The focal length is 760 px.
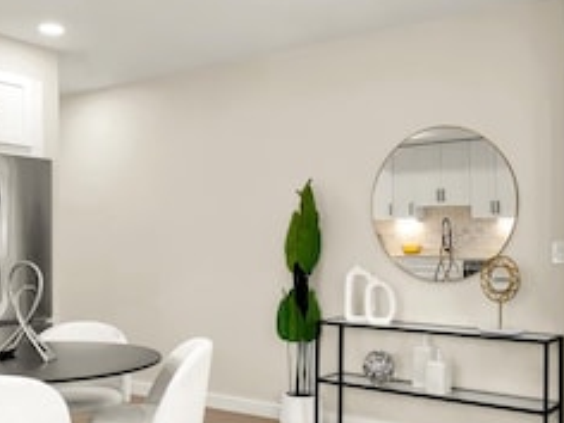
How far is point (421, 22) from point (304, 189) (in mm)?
1274

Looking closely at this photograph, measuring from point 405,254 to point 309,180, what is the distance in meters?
0.89

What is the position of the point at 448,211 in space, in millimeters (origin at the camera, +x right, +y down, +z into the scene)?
(1005, 6, 4582)

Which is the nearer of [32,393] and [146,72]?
[32,393]

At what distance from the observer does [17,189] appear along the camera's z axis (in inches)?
187

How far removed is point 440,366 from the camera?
438cm

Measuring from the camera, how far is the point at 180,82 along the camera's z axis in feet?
19.6

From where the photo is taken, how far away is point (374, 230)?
4.86 meters

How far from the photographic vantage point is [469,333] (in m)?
4.18

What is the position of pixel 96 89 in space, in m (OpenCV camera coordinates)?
(-1.57, -1.02, 6.51)

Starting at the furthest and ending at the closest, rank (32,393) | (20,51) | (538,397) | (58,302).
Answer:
(58,302)
(20,51)
(538,397)
(32,393)

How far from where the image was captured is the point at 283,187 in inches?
210

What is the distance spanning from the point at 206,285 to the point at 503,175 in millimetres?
2404

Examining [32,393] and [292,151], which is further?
[292,151]

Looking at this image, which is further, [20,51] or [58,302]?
[58,302]

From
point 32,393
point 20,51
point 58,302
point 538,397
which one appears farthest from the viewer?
point 58,302

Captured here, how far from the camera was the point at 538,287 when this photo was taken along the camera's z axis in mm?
4244

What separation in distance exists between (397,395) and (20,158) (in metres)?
2.80

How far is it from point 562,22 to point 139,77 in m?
3.31

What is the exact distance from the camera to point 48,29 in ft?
15.8

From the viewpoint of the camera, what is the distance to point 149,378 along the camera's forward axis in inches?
241

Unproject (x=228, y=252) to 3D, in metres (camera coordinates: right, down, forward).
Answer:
(-0.40, 0.31, 5.61)

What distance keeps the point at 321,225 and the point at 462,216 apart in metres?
1.00
